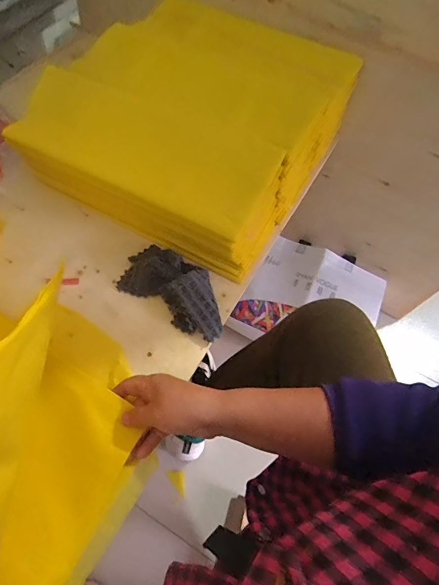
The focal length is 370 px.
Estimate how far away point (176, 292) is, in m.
0.483
